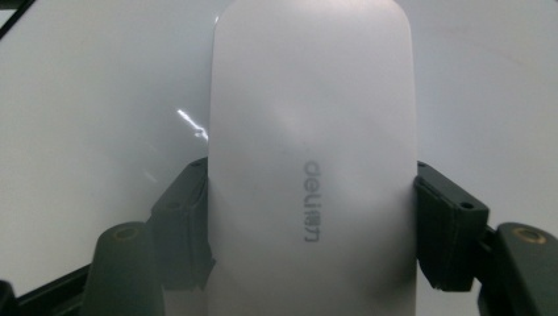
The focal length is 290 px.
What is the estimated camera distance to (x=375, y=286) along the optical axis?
83mm

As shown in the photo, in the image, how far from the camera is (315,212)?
8.2cm

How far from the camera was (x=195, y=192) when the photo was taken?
3.03 inches

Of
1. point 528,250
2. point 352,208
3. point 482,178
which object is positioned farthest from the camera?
point 482,178

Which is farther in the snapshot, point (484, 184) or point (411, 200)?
point (484, 184)

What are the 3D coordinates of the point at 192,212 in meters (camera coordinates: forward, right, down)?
(0.071, -0.021, 0.014)

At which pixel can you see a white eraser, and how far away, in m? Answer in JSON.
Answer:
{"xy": [313, 163], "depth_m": 0.082}

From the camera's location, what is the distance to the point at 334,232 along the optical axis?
0.08 metres

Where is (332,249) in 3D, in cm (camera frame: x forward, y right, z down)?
(8.2, 1.6, 2.6)

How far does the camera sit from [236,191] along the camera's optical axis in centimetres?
8.3

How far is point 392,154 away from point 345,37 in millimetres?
37

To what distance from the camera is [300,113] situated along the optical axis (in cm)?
8.3

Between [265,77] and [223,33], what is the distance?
0.062 ft

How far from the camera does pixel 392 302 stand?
3.32 inches

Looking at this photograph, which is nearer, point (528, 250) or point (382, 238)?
point (528, 250)

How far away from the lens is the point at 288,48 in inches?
3.33

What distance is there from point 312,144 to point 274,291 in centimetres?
4.4

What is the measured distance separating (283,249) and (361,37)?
2.61 inches
